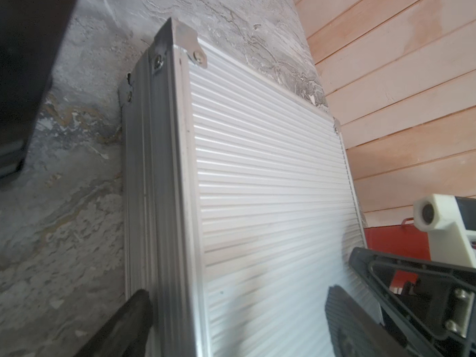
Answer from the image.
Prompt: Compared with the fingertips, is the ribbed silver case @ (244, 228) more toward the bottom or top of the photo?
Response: Top.

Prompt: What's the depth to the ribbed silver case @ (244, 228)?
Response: ~11.1 cm.

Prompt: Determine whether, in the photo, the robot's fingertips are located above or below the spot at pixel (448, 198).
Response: Below.

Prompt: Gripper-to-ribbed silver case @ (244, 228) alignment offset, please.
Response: 0.2 cm right; 1.4 cm up.

